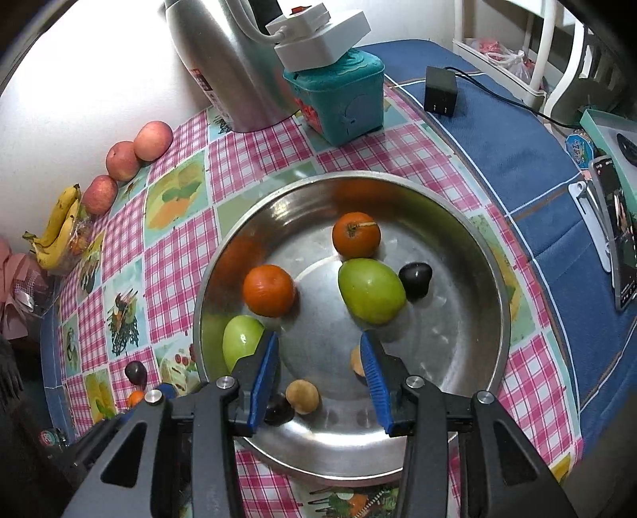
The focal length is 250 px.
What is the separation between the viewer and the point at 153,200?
28.2 centimetres

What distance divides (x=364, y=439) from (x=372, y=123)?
28.7 centimetres

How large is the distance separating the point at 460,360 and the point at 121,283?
0.396 m

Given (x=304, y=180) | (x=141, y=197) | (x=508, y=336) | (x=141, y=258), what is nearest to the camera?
(x=508, y=336)

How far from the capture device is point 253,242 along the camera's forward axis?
19.8 cm

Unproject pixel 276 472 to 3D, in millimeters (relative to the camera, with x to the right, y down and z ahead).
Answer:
(-35, 168, 155)

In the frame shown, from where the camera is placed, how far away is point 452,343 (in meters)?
0.155

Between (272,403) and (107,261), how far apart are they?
0.345 metres

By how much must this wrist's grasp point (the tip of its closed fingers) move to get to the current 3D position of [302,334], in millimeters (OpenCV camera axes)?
(-13, 10, 58)

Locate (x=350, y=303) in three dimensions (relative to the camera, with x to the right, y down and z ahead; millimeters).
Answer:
(22, 19, 160)

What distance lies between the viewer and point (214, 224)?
0.240 meters

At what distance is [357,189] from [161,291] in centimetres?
23.0

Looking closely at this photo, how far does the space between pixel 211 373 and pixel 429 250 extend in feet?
0.637

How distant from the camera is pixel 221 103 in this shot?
0.740ft

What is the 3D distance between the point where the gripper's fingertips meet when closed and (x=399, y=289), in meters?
0.060

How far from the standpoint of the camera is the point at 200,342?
0.172m

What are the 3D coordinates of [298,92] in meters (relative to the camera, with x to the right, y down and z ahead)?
(-0.018, -0.168, 0.180)

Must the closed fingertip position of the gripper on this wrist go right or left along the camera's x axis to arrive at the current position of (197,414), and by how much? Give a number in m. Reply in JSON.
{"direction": "left", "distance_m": 0.037}

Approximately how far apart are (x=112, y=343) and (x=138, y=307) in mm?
87

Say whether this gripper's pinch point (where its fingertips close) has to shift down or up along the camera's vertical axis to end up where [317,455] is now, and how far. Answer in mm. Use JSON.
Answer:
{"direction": "down", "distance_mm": 96}

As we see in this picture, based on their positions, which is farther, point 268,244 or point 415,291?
point 268,244

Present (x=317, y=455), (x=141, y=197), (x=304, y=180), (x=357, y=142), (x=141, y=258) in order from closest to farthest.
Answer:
(x=317, y=455)
(x=304, y=180)
(x=357, y=142)
(x=141, y=258)
(x=141, y=197)

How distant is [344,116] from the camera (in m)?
0.191

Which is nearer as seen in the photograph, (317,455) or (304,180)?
(317,455)

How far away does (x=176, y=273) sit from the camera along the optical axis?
235 millimetres

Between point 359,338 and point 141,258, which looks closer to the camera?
point 359,338

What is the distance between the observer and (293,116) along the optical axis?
26.4cm
